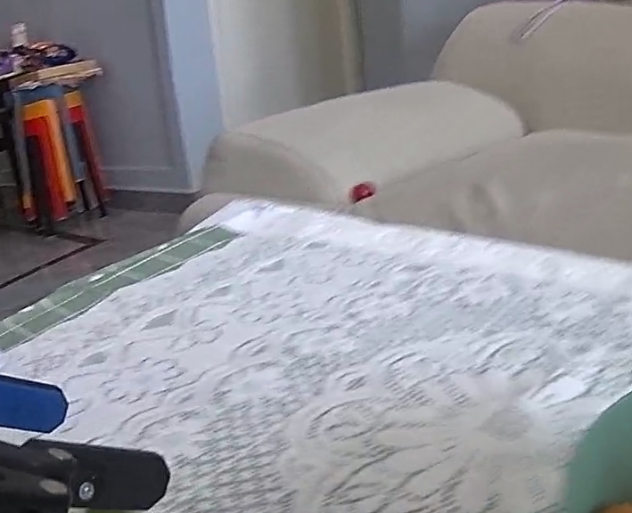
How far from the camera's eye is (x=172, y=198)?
265.4cm

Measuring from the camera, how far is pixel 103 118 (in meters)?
2.814

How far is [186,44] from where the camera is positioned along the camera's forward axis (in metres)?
2.452

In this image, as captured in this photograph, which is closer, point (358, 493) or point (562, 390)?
point (358, 493)

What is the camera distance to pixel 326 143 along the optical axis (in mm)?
1033

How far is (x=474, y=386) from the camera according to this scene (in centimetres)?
41.0

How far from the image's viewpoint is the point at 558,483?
312 millimetres

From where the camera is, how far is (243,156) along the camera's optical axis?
1.049m

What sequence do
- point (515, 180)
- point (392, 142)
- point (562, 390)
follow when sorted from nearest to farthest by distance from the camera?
point (562, 390) → point (515, 180) → point (392, 142)

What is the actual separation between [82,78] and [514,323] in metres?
2.579

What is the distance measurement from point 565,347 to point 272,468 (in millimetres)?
221

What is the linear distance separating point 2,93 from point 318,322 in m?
3.036

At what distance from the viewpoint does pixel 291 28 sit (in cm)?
292.7

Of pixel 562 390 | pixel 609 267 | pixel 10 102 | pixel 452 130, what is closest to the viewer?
pixel 562 390

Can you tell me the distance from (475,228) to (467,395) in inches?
14.68

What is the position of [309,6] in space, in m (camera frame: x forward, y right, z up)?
(2.985, -0.060, 1.173)

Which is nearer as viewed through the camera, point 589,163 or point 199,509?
point 199,509

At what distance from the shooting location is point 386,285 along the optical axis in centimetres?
58.9

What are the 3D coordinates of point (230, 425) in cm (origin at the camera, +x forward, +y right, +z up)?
(41.2, -5.6, -10.5)

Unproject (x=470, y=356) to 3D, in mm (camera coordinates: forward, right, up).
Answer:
(451, 106, -69)

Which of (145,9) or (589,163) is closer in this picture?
(589,163)

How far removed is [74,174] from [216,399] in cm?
252.4

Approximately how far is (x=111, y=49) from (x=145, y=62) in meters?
0.239
